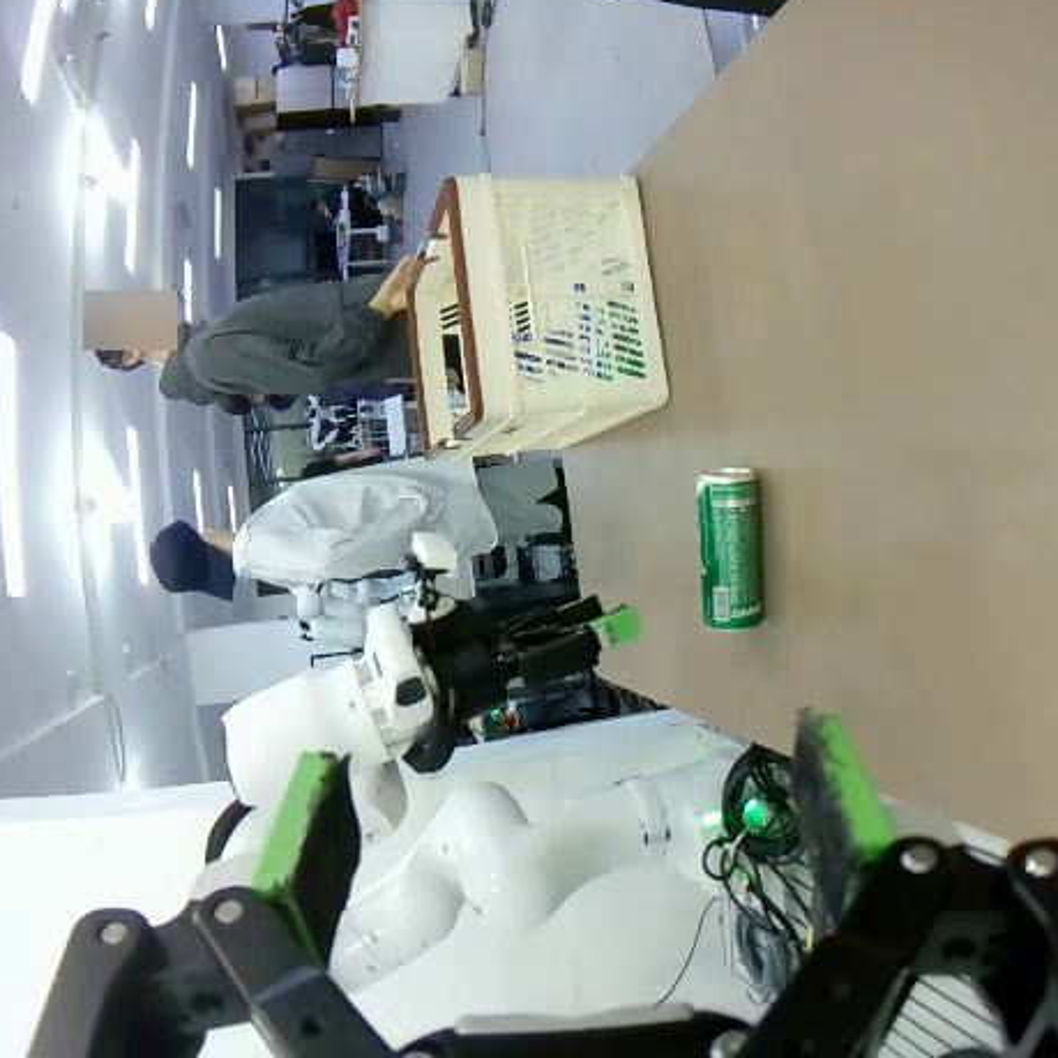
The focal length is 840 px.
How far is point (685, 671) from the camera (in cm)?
88.1
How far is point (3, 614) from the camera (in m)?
2.609
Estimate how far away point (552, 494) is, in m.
2.145
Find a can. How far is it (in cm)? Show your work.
Location: (734, 547)
Edge pixels: (728, 468), (733, 630)
Size in the image = sqrt((733 - 728)**2 + (630 - 468)**2) = 162 px
True size ~ 13.2 cm
Distance = focal length * true size / size in the image = 840 * 13.2 / 162 = 68.4 cm
